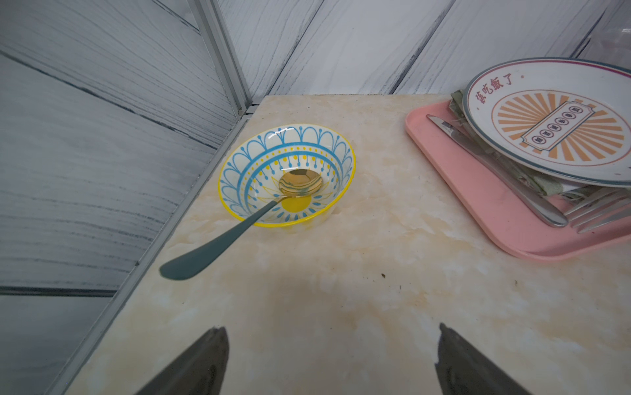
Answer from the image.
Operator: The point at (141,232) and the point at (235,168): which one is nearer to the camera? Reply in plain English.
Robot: That would be the point at (235,168).
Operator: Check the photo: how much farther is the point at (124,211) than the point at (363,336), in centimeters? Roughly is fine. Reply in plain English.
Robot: About 11 cm.
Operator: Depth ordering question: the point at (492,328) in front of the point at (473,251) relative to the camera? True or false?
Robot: true
